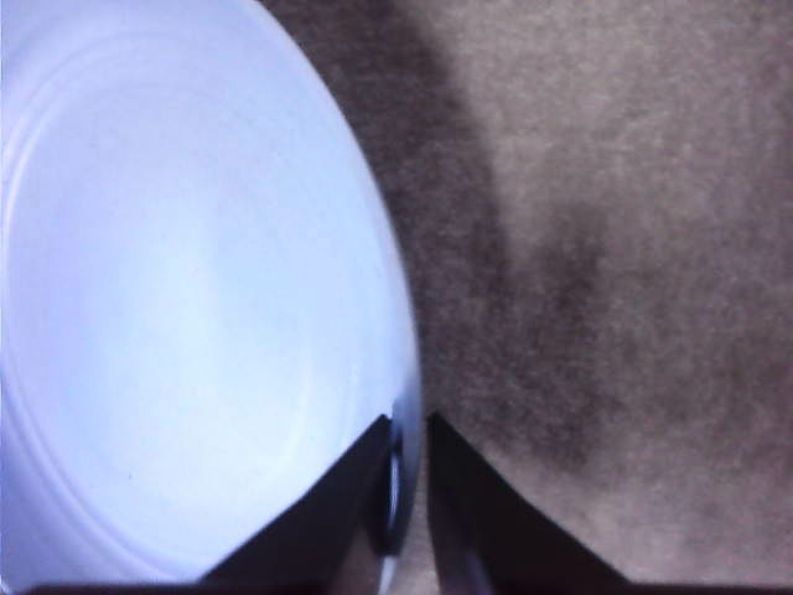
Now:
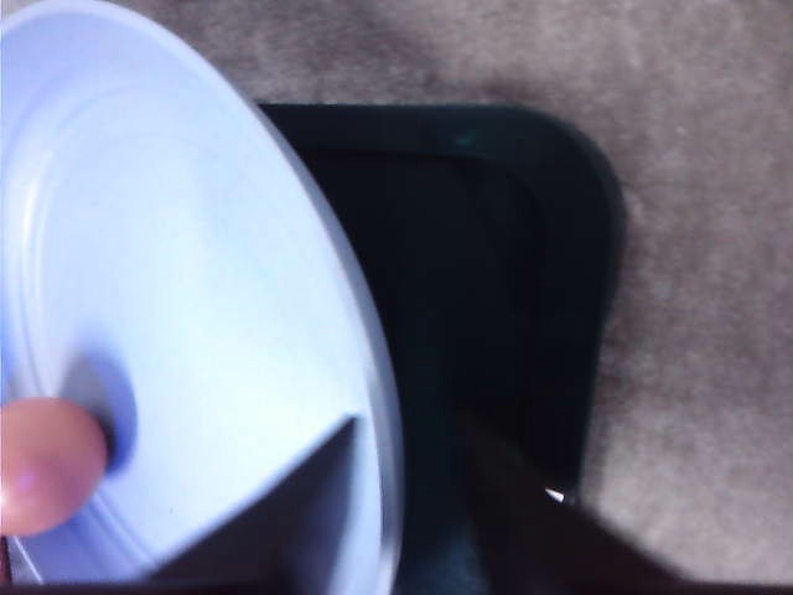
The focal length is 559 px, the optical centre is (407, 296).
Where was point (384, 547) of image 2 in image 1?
moved
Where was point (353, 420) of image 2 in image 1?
on the gripper
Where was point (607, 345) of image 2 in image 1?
moved
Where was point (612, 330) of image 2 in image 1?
moved
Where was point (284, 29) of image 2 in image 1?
out of view
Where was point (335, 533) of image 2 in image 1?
on the gripper
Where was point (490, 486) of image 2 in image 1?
on the gripper
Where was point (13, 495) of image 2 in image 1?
out of view
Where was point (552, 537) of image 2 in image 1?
on the gripper
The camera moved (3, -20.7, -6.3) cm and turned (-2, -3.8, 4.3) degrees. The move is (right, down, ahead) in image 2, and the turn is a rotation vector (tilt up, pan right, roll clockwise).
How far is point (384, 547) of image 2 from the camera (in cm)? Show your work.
Match in image 1: it moved, so can't triangulate
Depth by eye ≈ 11.1 cm
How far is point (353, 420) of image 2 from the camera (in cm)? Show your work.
Match in image 1: it moves with the camera, so can't triangulate
Depth by eye ≈ 11.7 cm
